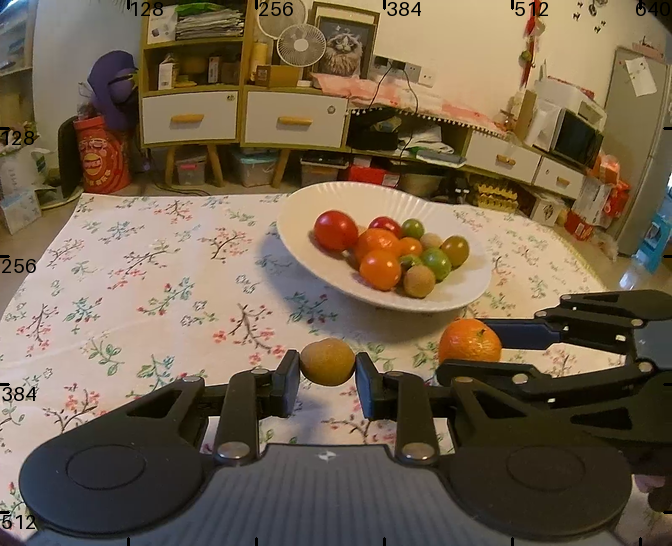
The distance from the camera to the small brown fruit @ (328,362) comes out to 5.7 inches.
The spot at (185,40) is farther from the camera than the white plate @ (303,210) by 16.3 inches.
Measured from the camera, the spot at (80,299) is 8.4 inches away.
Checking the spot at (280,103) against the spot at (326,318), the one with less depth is the spot at (326,318).
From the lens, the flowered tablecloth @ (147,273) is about 9.9 inches away.
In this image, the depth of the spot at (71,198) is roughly 37.3 inches.
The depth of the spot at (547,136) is 43.5 inches.
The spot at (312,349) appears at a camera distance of 5.9 inches.
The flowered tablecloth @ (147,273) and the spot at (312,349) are 7.5 inches apart.
